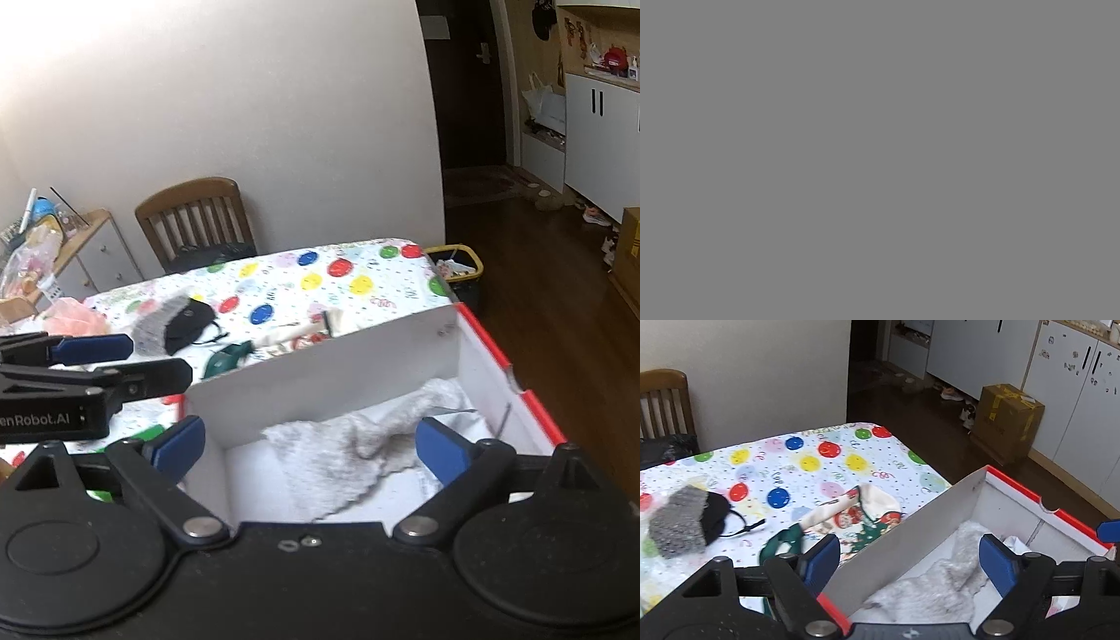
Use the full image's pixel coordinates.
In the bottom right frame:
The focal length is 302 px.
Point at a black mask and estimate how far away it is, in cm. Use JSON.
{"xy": [716, 517], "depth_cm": 35.7}
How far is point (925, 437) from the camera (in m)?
2.012
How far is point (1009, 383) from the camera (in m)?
1.935
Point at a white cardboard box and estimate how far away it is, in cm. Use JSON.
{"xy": [913, 534], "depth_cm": 31.7}
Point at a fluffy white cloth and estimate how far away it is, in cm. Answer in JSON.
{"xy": [937, 586], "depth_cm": 30.9}
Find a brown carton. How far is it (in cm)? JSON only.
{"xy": [1006, 425], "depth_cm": 174.9}
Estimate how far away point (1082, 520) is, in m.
1.532
